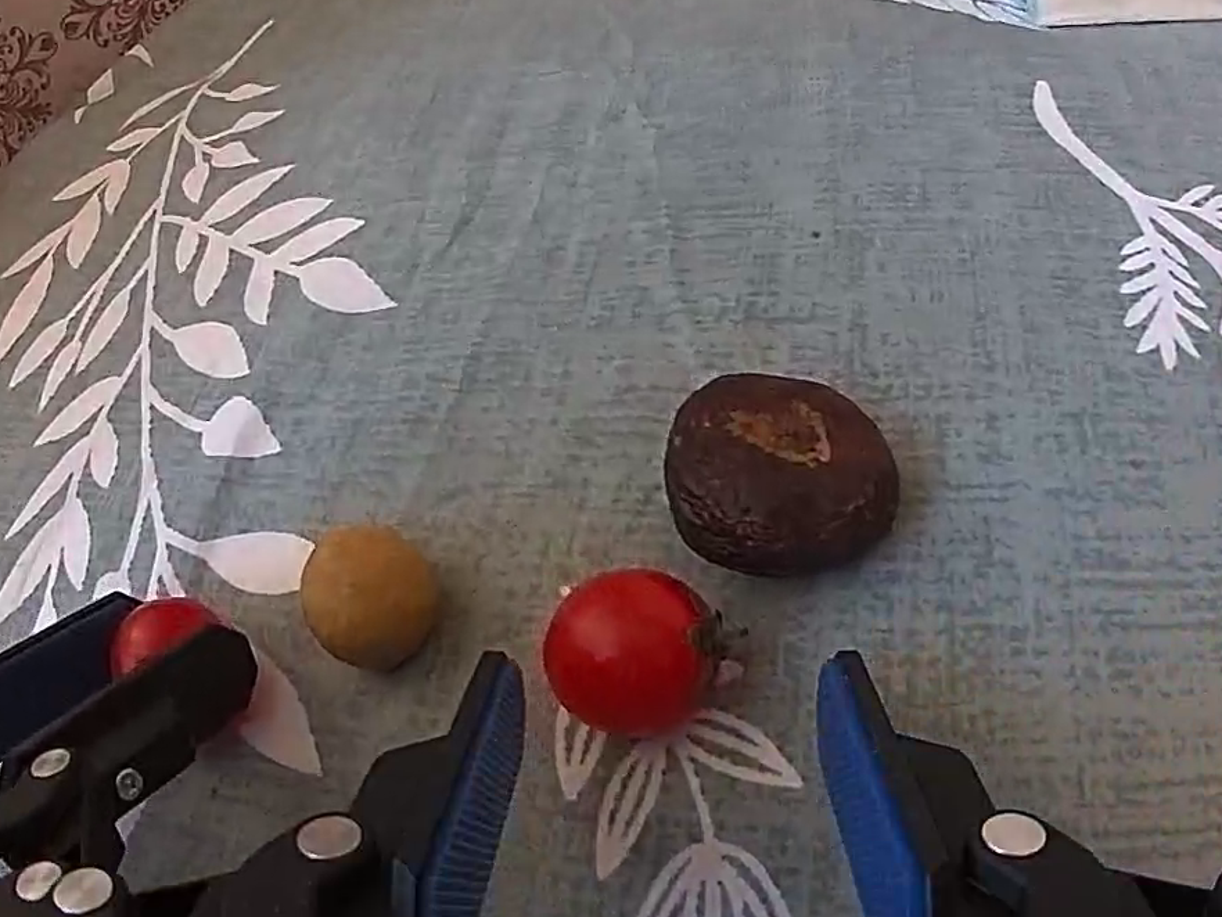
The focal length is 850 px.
<question>The small red fruit at (629, 646) or the dark brown wrinkled fruit at (783, 477): which is wider in real life?</question>
<answer>the dark brown wrinkled fruit</answer>
<question>which way does the small red fruit at (629, 646) move in the image to get to the dark brown wrinkled fruit at (783, 477), up or down?</question>
<answer>up</answer>
